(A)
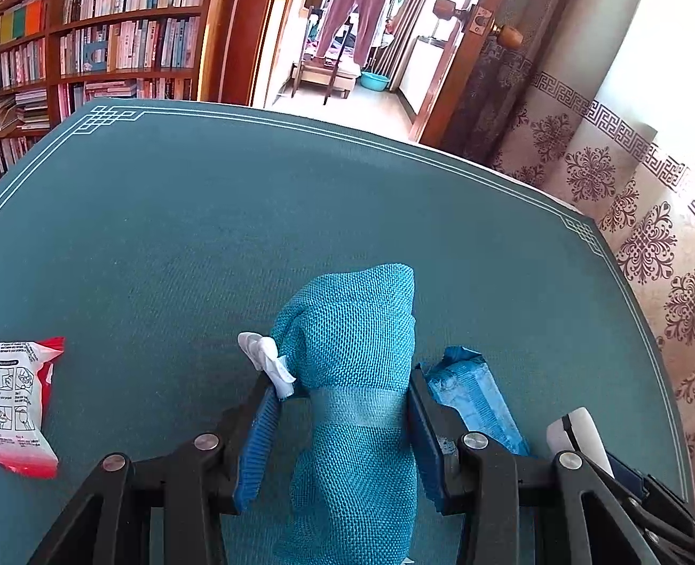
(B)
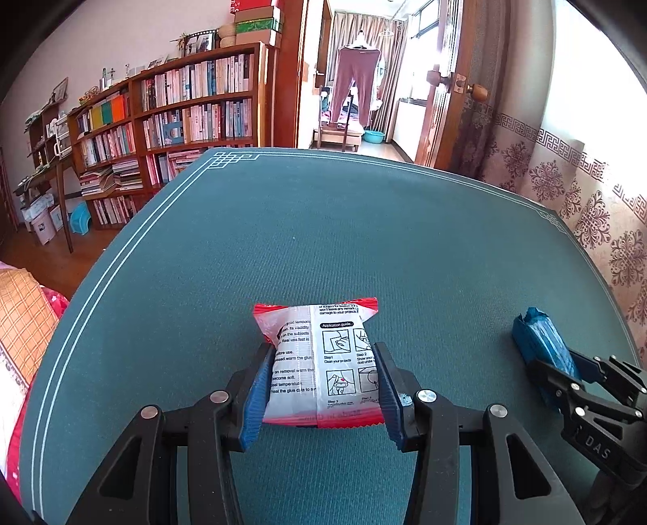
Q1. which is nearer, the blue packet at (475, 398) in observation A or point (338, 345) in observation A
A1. point (338, 345) in observation A

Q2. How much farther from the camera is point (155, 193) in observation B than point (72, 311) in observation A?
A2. 1101 mm

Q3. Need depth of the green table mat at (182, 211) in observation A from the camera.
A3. 203 mm

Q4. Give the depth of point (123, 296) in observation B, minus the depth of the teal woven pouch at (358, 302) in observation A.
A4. 49 mm

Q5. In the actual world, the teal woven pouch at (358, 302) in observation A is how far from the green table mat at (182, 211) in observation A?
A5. 163 mm

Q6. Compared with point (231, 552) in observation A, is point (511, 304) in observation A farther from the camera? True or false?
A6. true

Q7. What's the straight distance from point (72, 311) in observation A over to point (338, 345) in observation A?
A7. 155 mm

